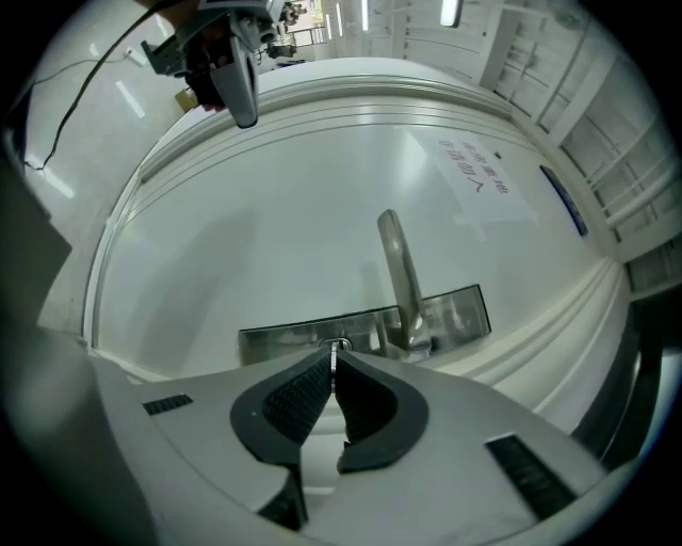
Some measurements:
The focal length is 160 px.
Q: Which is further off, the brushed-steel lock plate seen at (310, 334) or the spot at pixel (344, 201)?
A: the spot at pixel (344, 201)
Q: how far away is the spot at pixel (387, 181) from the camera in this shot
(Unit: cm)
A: 25.2 centimetres
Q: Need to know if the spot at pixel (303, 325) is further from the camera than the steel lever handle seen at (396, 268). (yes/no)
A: yes
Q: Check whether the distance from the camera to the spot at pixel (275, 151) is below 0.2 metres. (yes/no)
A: no
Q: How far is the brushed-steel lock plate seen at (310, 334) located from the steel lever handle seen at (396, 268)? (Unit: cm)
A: 12.2 centimetres
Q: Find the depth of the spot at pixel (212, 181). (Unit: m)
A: 0.298 metres
